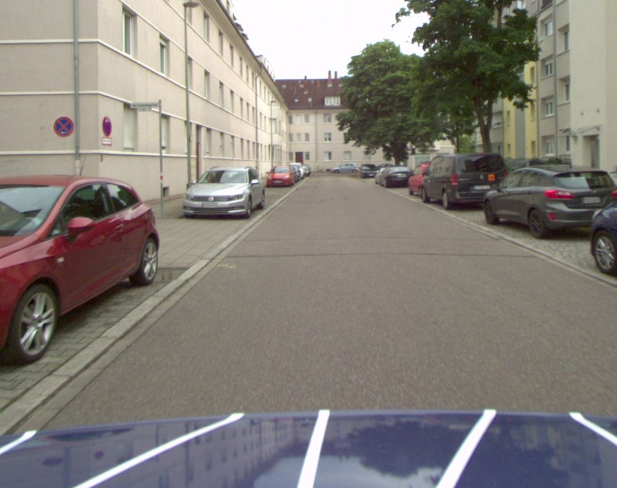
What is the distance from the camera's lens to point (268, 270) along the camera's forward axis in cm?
787

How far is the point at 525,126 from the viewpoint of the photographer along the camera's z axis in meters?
38.3

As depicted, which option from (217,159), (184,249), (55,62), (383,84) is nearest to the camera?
(184,249)

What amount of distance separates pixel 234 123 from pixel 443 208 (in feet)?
60.5

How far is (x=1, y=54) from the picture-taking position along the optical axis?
42.2 feet

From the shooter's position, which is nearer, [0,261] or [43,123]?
[0,261]

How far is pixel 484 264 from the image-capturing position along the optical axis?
8.25m

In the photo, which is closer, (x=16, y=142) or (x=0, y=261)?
(x=0, y=261)

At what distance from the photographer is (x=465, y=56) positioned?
988 inches

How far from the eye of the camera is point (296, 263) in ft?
27.3

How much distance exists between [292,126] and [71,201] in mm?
74755

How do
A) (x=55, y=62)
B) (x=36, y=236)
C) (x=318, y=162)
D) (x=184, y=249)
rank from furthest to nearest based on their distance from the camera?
(x=318, y=162), (x=55, y=62), (x=184, y=249), (x=36, y=236)

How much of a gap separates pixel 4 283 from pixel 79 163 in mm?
10516

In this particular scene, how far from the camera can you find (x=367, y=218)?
1488 centimetres

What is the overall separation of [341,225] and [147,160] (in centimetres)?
793

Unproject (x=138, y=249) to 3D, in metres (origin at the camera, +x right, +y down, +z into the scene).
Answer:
(-2.05, 0.05, 6.08)

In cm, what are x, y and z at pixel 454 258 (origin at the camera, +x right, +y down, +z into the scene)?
(259, 22, 874)

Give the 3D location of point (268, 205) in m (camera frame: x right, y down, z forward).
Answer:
(-1.55, -1.58, 19.51)

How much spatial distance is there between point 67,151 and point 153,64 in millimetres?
5446

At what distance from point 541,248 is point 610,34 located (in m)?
9.31

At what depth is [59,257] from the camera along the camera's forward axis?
174 inches

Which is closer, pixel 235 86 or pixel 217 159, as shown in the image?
pixel 217 159

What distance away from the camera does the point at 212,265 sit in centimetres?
832
